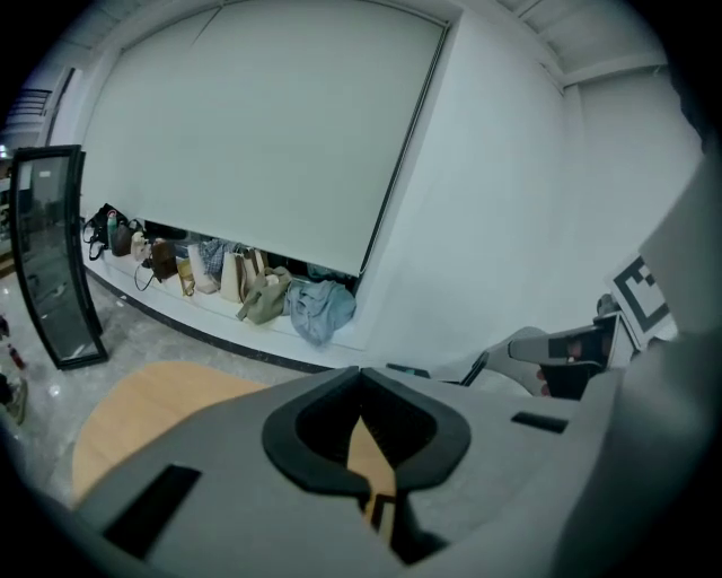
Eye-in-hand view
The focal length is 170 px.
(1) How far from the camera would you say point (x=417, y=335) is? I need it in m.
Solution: 0.911
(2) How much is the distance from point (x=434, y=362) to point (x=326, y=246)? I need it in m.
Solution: 0.986
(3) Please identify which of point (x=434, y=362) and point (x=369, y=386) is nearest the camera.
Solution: point (x=369, y=386)
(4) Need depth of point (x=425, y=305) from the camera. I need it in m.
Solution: 0.843
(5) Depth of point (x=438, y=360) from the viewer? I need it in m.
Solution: 1.010
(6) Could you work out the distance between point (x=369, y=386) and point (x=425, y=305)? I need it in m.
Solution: 0.820
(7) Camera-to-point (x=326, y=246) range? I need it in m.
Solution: 0.881
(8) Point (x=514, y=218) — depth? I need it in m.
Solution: 0.713
